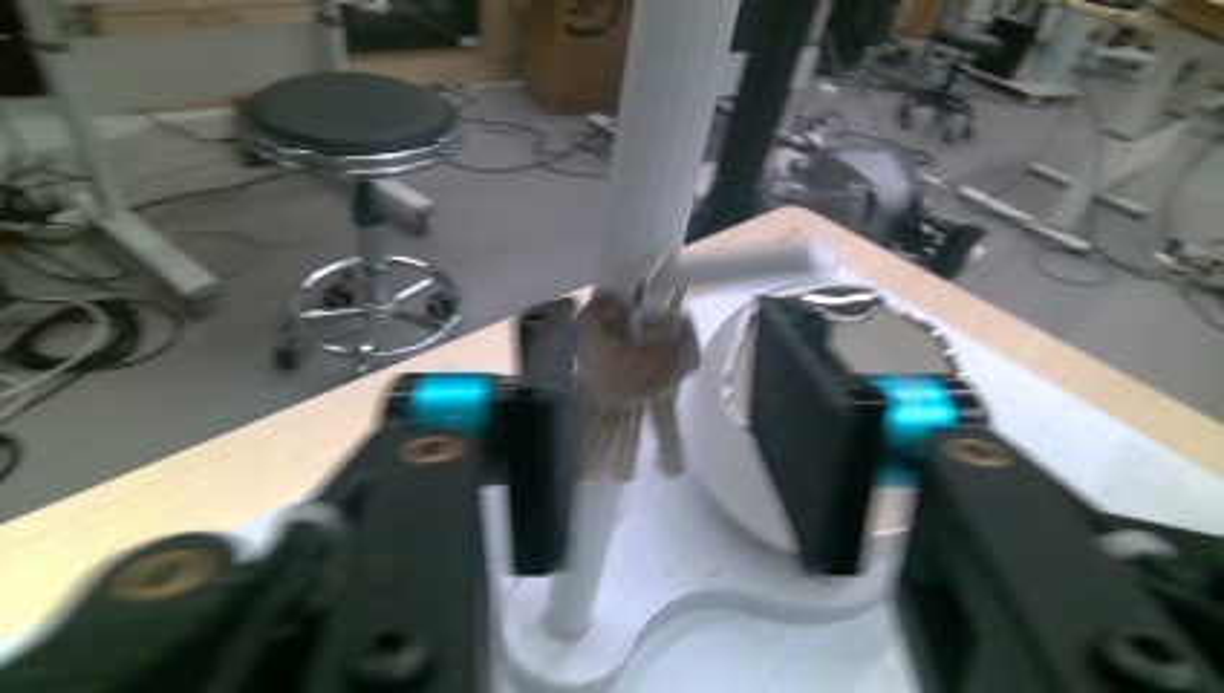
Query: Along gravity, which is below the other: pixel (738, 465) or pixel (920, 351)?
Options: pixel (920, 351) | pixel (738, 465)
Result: pixel (738, 465)
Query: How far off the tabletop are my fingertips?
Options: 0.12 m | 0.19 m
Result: 0.19 m
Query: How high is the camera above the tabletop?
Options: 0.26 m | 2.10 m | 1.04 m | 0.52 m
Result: 0.26 m
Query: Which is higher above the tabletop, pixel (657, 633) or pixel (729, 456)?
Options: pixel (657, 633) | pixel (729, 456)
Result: pixel (729, 456)
